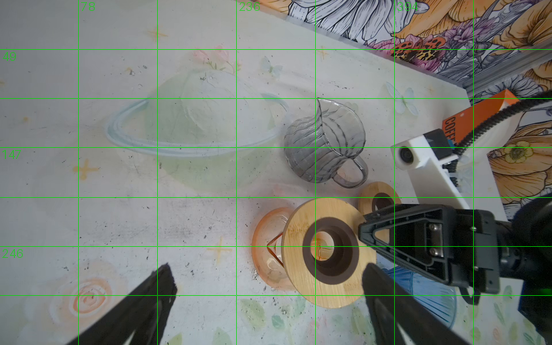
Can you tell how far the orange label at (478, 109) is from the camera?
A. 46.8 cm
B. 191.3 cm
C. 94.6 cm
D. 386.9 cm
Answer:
A
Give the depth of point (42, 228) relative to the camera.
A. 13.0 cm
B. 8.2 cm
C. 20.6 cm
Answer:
C
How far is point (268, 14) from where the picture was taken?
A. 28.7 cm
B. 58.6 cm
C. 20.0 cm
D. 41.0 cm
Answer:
D
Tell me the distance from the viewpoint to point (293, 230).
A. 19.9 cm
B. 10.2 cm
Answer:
A
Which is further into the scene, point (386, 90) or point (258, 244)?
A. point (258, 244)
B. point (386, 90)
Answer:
B
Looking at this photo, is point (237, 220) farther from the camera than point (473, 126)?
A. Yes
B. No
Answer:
B
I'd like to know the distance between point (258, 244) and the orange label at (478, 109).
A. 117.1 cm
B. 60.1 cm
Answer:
B
